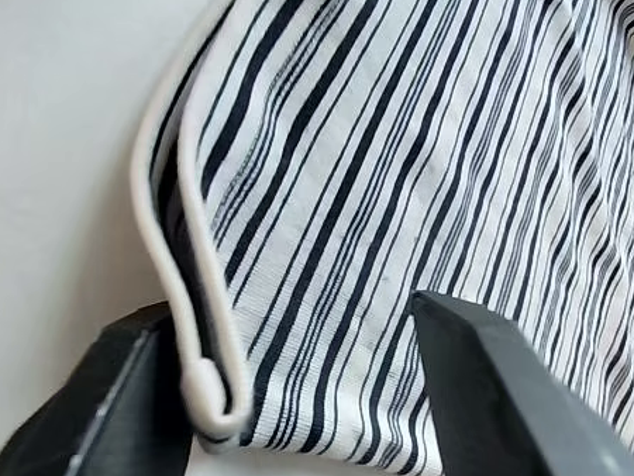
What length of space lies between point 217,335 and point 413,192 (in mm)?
99

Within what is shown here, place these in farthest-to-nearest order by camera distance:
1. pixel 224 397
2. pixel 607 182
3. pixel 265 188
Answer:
pixel 607 182 → pixel 265 188 → pixel 224 397

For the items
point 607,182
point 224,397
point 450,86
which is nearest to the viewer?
point 224,397

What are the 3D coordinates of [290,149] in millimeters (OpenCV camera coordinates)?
(-7, -23, 117)

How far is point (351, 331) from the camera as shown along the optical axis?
130 mm

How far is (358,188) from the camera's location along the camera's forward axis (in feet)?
0.437

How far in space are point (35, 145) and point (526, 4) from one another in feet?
0.677

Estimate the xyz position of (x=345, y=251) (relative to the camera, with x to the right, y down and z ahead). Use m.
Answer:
(0.009, 0.004, 0.129)

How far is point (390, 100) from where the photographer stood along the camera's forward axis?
0.475ft

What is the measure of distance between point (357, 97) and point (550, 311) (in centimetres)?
14.3

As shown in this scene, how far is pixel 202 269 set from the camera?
0.245ft

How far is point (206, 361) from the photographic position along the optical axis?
70mm

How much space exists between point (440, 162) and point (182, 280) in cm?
11.5

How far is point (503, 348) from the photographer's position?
0.065 meters

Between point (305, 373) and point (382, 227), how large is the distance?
5.3 cm

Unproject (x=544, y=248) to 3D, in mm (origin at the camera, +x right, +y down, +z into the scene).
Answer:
(107, 5, 203)

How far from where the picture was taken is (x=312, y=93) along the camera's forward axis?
4.84 inches

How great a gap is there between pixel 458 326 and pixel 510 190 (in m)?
0.136

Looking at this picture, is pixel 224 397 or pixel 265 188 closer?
pixel 224 397

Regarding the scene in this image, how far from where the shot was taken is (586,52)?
0.237 metres

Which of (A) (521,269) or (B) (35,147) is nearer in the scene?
(B) (35,147)

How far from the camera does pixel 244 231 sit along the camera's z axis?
0.106 metres

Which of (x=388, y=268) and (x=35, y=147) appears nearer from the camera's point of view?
(x=35, y=147)
